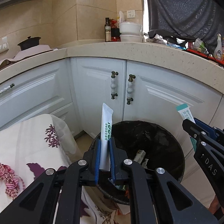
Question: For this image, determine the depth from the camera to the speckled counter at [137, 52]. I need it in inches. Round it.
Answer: 11

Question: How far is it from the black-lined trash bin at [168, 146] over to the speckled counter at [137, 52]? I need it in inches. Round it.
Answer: 12

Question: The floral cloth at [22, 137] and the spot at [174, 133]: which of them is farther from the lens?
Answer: spot at [174, 133]

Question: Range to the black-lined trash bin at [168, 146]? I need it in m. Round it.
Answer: 0.30

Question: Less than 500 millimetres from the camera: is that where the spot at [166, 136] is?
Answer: Yes.

